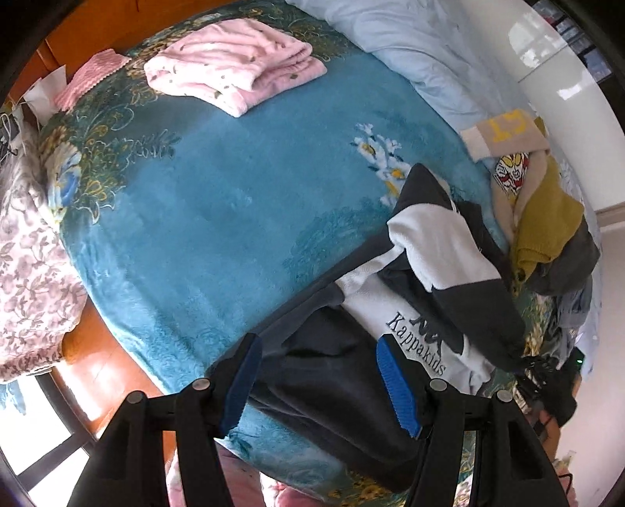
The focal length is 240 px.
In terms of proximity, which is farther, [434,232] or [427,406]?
[434,232]

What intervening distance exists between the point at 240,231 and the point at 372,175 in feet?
0.729

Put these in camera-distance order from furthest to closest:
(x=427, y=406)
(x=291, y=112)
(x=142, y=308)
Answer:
1. (x=291, y=112)
2. (x=142, y=308)
3. (x=427, y=406)

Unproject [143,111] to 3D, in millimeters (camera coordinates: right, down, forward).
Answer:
(-324, -293, 291)

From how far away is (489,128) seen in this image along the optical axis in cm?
36.0

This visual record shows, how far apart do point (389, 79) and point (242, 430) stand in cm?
72.9

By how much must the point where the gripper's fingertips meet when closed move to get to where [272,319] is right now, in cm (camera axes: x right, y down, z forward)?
(-4.6, 2.4, 12.6)

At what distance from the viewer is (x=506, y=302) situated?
256 millimetres

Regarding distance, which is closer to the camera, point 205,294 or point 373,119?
point 205,294

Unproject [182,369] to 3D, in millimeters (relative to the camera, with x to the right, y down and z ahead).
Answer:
(-175, 137, 262)

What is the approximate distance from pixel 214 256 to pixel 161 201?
0.122m

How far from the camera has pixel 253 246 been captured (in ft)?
1.008

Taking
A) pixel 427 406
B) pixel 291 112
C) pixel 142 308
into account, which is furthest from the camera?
pixel 291 112

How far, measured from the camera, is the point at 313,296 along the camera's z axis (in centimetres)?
25.2

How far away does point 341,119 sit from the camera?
0.364 meters

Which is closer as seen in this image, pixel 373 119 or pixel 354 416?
pixel 354 416

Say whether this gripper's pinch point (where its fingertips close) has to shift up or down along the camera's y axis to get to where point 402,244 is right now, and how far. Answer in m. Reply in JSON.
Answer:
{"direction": "up", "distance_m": 0.061}

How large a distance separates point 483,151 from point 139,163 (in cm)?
67.0

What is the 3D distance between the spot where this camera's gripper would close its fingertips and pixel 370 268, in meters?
0.160

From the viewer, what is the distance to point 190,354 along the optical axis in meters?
0.268

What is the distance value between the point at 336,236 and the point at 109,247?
34.5 cm

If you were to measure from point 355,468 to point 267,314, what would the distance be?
299 mm

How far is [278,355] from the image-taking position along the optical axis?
27.1 cm

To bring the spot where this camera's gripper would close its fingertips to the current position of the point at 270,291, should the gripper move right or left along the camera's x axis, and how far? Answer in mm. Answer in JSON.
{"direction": "left", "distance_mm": 56}

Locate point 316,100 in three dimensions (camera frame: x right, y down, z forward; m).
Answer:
(0.004, -0.303, 0.361)

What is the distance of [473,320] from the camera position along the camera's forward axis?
259 mm

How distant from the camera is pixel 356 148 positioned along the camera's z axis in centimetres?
36.1
